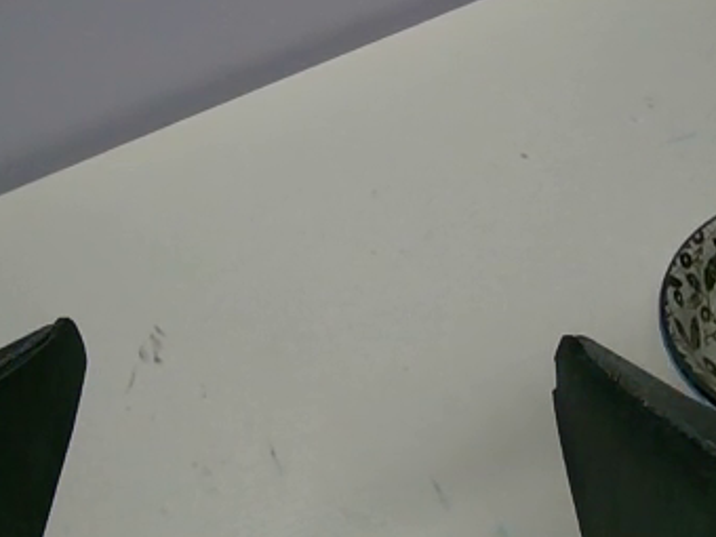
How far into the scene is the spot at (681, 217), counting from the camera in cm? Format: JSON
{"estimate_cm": 44.4}

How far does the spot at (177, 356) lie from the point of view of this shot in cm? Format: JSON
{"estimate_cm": 46.9}

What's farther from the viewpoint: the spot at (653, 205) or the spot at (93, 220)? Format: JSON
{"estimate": "spot at (93, 220)"}

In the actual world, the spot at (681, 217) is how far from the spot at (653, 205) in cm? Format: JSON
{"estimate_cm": 1.6}

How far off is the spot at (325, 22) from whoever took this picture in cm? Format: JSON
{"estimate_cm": 57.8}

